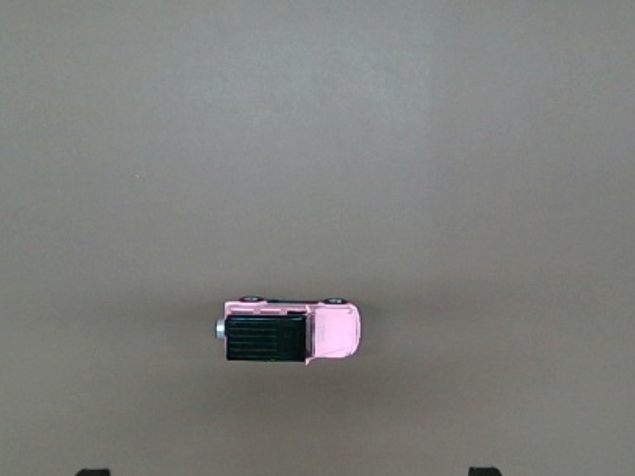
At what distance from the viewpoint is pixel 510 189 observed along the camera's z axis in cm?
57.7

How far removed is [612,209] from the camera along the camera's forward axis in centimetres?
57.9

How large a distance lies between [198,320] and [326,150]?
20.5 cm

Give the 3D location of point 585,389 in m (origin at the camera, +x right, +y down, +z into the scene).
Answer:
(0.269, 0.152, 0.596)

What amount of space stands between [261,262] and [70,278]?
0.600ft

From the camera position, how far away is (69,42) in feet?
1.841

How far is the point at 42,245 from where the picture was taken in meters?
0.578

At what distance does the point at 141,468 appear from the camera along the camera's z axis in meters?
0.600

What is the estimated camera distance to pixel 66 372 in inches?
23.24

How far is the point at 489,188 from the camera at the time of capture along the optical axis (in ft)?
1.891

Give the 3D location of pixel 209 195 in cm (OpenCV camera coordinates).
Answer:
(-10.2, -4.0, 57.6)

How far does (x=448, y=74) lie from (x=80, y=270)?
39.5cm

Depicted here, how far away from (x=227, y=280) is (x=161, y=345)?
9.1cm

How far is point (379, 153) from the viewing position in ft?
1.879

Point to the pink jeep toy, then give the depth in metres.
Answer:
(289, 333), 0.538 metres
